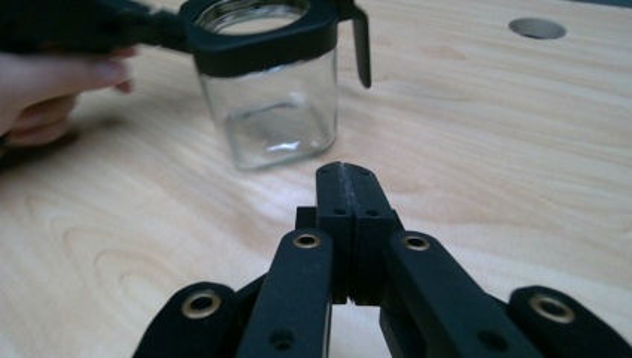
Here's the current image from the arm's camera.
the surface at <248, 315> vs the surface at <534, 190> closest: The surface at <248, 315>
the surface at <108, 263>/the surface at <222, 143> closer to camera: The surface at <108, 263>
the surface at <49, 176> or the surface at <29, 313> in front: The surface at <29, 313>
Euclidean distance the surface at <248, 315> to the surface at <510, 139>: 8 in
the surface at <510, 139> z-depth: 8 in
